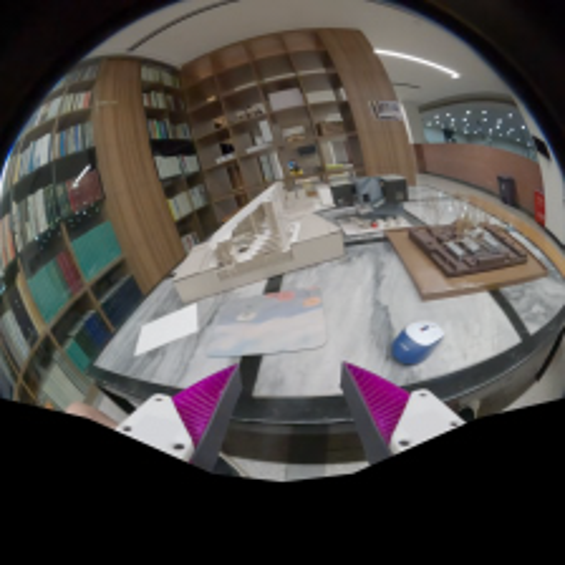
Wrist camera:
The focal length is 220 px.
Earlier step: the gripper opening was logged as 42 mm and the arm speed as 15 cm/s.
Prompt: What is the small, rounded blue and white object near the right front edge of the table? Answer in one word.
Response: Mouse

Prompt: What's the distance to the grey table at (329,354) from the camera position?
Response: 368 millimetres.

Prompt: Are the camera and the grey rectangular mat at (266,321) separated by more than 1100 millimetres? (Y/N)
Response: N.

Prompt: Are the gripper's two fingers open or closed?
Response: Open

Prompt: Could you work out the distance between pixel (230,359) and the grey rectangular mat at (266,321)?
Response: 122 millimetres.

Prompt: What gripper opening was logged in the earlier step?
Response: The logged gripper opening was 42 mm.

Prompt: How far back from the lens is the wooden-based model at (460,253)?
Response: 442 millimetres.

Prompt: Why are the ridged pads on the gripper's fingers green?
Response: The ridged pads are not green; they are magenta.

